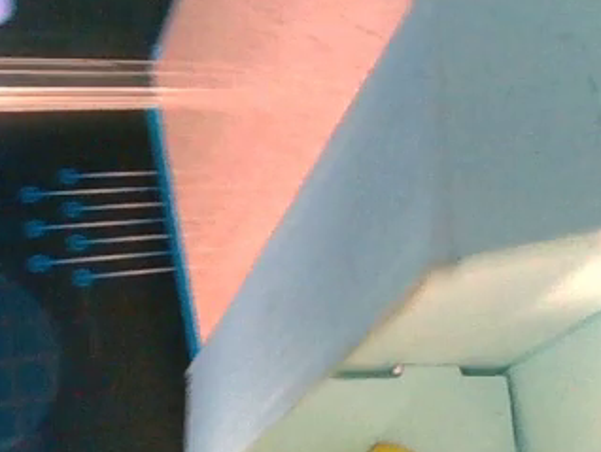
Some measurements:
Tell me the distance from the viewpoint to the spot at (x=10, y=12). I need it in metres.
0.691
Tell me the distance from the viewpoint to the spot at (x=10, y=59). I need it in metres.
0.748
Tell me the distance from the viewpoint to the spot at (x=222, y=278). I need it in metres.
0.610
